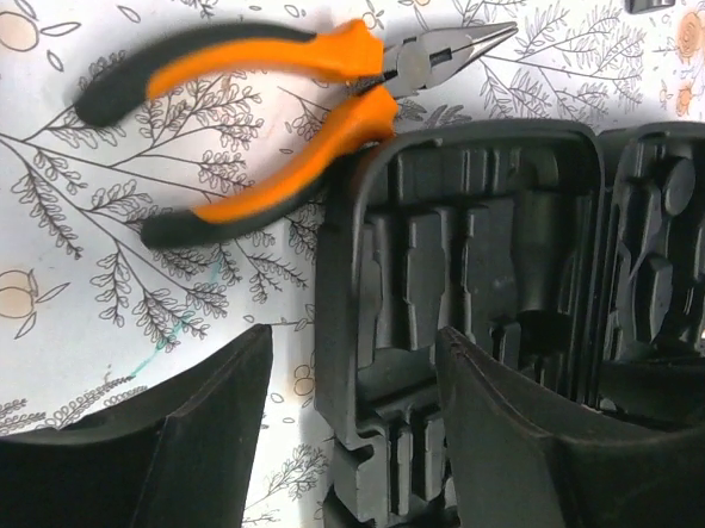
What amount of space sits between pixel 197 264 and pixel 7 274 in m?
0.05

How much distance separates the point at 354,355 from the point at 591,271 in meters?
0.14

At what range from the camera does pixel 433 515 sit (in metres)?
0.21

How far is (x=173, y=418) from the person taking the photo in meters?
0.08

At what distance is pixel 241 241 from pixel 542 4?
179mm

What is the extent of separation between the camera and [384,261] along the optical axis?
0.544 feet

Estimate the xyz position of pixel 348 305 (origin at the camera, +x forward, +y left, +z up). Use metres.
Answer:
(0.151, 0.001, -0.014)

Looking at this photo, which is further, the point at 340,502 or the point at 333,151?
the point at 340,502

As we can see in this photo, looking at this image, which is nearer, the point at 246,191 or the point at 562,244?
the point at 246,191

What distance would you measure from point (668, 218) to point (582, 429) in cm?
28.2

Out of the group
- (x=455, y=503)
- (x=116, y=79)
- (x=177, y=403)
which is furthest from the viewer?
(x=455, y=503)

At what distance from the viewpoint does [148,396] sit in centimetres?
8.9

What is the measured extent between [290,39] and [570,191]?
0.15 metres

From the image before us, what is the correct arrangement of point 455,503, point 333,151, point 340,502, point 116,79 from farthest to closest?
point 455,503 > point 340,502 > point 333,151 > point 116,79

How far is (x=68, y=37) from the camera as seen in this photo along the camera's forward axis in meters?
0.12

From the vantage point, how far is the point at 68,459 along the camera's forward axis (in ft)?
0.16

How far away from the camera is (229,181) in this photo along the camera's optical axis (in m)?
0.15

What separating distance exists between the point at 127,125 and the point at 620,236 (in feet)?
0.78

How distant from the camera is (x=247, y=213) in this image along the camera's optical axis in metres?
0.15

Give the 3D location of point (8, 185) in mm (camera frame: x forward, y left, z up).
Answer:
(122, 89, 20)

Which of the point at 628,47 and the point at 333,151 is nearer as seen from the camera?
the point at 333,151

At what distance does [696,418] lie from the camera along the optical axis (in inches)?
8.65

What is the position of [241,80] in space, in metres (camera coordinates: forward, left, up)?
(0.149, 0.035, 0.058)
